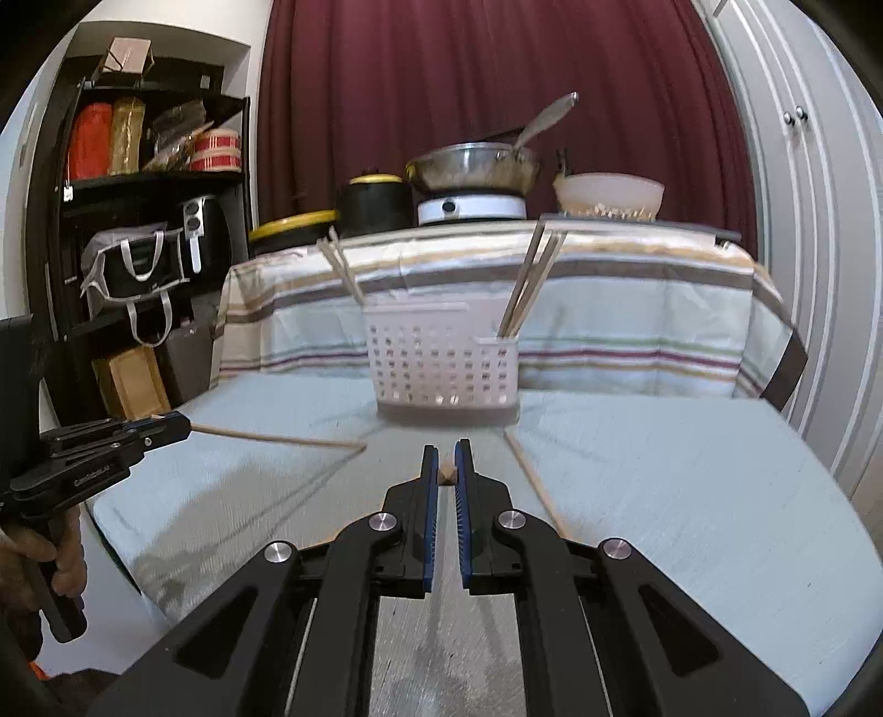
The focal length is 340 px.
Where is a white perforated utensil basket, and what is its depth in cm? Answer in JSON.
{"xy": [434, 357], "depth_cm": 39.1}
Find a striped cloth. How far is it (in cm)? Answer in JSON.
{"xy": [636, 309], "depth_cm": 47.3}
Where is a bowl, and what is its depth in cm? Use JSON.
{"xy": [584, 195], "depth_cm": 52.5}
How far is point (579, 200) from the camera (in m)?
0.542
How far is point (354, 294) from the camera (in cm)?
39.1
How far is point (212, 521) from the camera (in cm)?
25.2
